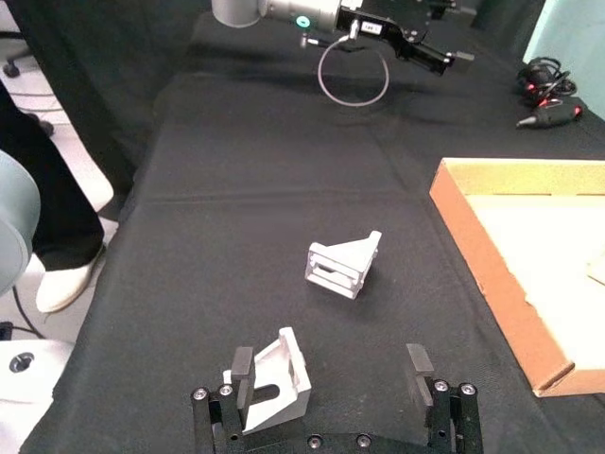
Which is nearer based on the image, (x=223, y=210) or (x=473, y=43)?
(x=223, y=210)

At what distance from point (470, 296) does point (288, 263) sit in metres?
0.14

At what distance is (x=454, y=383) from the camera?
227 millimetres

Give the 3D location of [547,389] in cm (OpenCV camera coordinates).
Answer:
(14.5, 9.5, 21.8)

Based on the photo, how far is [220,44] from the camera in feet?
1.92

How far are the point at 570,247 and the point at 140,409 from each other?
35.6 cm

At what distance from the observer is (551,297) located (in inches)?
11.11

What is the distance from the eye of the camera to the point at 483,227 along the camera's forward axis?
0.28 m

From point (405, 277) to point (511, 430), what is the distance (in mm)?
115

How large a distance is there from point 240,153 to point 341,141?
114mm

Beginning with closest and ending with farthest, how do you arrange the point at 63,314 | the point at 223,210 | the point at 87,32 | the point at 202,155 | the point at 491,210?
the point at 223,210 < the point at 491,210 < the point at 202,155 < the point at 87,32 < the point at 63,314

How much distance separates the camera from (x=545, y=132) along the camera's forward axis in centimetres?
47.5

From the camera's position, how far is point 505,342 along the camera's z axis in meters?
0.25

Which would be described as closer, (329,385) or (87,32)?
(329,385)

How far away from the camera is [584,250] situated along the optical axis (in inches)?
12.70

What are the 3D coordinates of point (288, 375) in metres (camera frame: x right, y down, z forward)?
(-0.007, 0.078, 0.195)

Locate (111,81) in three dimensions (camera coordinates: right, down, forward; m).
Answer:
(-0.478, -0.366, 0.925)

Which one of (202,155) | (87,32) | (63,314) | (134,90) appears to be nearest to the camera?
(202,155)

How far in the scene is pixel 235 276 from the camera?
271 mm

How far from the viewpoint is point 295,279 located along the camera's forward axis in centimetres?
27.4

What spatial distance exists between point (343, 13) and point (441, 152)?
0.18 m

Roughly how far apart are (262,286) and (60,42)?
2.948 ft

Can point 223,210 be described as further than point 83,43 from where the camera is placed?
No
